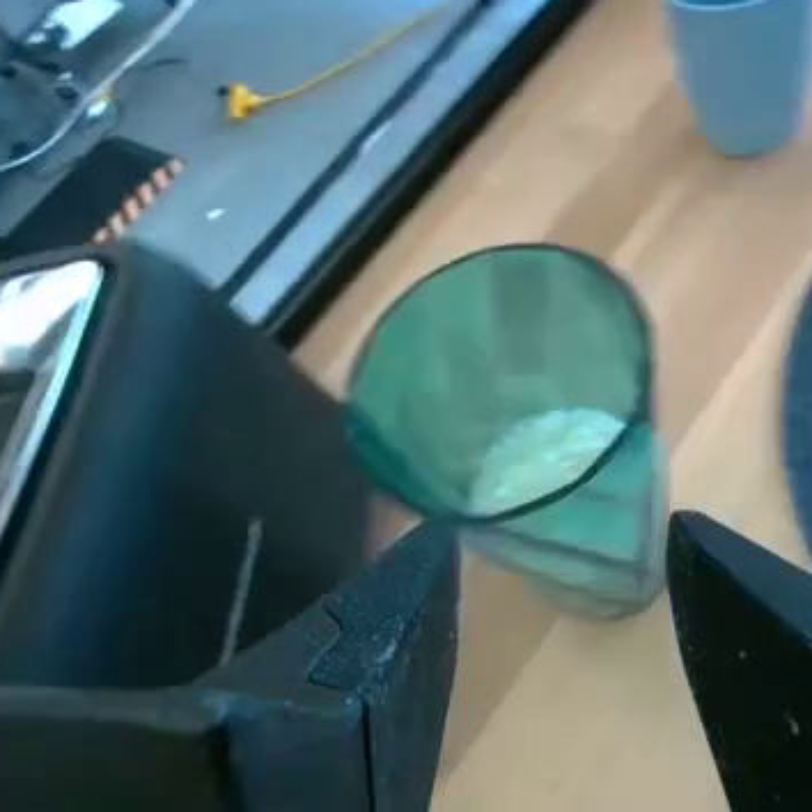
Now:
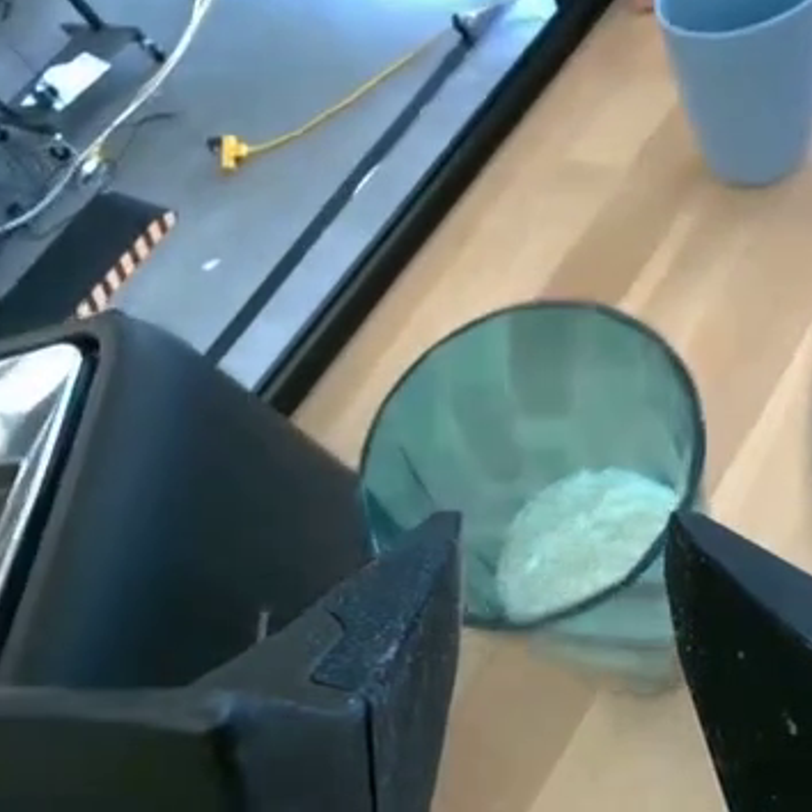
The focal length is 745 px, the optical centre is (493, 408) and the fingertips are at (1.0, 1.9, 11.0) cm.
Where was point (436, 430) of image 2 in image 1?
[422, 363]
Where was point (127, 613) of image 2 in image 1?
[133, 512]
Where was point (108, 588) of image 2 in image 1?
[117, 488]
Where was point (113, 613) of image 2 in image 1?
[120, 511]
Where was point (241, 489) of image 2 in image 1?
[243, 410]
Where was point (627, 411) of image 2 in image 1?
[598, 357]
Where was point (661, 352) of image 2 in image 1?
[623, 295]
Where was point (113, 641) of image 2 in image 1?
[116, 535]
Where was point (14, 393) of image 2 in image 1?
[37, 305]
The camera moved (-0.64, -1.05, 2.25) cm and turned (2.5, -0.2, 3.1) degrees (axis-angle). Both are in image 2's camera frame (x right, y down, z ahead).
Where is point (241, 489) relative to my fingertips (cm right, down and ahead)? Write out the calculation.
Same point in image 1: (243, 410)
Lens distortion: small
Without the rotation = (243, 410) rotated by (-2.5, 0.2, -3.1) degrees = (247, 456)
Shift in y = 456 - 489 = -33 px
Pixels from centre = 456 - 408 = 48 px
Depth = (focal length * move down - pixels from centre * move ahead) / shift = (745 * (-1.05) - 48 * 2.25) / (-33) = (-782.25 - 108) / (-33) = -890.25 / (-33) = 27.0 cm
Right of the camera = (x - centre x) * depth / focal length = (241 - 493) * 27.0 / 745 = -9.1 cm
Down from the camera = (y - centre y) * depth / focal length = (489 - 408) * 27.0 / 745 = 2.9 cm
From the fingertips = (right, down, depth) - fingertips = (-9.1, 2.9, 27.0) - (1.0, 1.9, 11.0) = (-10.1, 1.0, 16.0) cm
Is that point where the fingertips would close? no
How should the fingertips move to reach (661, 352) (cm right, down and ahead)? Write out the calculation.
Same point in image 1: (623, 295)
Lens distortion: small
Without the rotation = (623, 295) rotated by (-2.5, 0.2, -3.1) degrees = (620, 321)
Shift in x = 620 - 661 = -41 px
Pixels from centre = 620 - 493 = 127 px
Depth = (focal length * move right - pixels from centre * move ahead) / shift = (745 * (-0.64) - 127 * 2.25) / (-41) = (-476.8 - 285.75) / (-41) = -762.55 / (-41) = 18.6 cm
Right of the camera = (x - centre x) * depth / focal length = (661 - 493) * 18.6 / 745 = 4.2 cm
Down from the camera = (y - centre y) * depth / focal length = (352 - 408) * 18.6 / 745 = -1.4 cm
From the fingertips = (right, down, depth) - fingertips = (4.2, -1.4, 18.6) - (1.0, 1.9, 11.0) = (3.2, -3.3, 7.6) cm
Is that point where the fingertips would close? no
